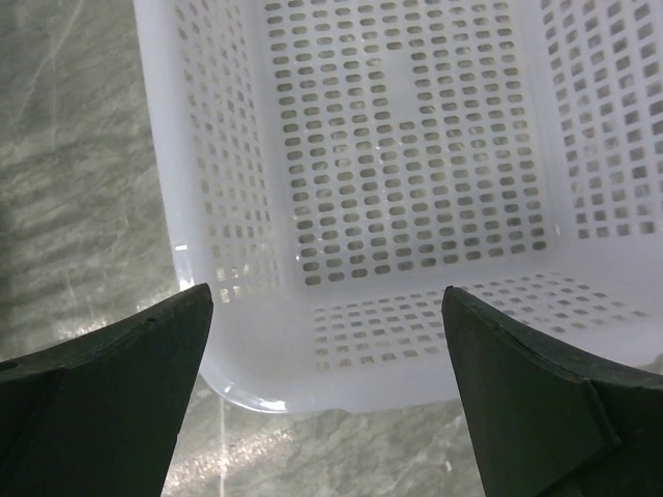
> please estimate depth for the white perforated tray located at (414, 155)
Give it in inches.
11.1 inches
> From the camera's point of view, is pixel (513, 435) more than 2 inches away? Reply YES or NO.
YES
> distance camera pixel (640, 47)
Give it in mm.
207 millimetres
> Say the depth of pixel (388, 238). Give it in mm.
279 millimetres
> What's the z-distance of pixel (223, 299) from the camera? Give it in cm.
18.9 centimetres
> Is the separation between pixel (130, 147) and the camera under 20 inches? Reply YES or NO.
YES
